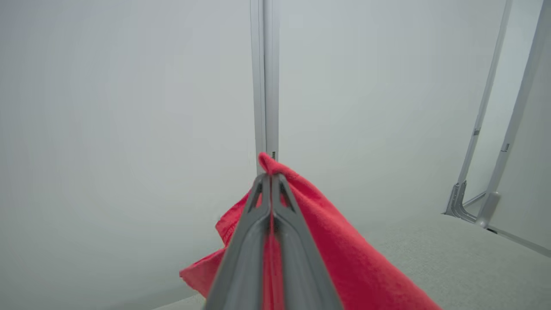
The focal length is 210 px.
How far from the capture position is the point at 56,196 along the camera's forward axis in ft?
1.297

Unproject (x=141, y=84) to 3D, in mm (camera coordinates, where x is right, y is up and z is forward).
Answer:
(-265, 160, 408)

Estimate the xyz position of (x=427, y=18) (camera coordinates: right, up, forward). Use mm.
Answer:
(483, 467, 637)

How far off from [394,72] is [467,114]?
1.692ft

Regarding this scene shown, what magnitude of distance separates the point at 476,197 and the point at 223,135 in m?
1.397

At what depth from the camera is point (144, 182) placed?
46.0 centimetres

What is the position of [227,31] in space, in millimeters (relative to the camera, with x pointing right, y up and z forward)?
(-104, 286, 442)

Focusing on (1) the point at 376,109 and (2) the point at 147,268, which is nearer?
(2) the point at 147,268

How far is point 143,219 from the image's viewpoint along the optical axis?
48.0cm

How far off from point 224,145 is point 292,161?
205mm

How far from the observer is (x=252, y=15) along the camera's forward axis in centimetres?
45.0

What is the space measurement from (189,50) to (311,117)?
0.341 meters

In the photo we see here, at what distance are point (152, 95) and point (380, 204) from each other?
2.741ft

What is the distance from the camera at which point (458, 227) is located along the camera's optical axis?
524 mm

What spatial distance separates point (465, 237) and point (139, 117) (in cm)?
78.1

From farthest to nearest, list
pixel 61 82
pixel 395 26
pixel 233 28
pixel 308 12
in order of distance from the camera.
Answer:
pixel 395 26 > pixel 308 12 > pixel 233 28 > pixel 61 82

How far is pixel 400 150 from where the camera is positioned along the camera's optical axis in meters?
0.779

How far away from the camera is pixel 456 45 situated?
2.376 feet

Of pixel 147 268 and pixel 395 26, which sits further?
pixel 395 26

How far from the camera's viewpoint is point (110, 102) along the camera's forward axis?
0.394 m

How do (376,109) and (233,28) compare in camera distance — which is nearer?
(233,28)

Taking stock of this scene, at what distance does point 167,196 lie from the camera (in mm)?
490

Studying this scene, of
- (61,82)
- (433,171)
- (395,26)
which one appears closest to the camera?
(61,82)
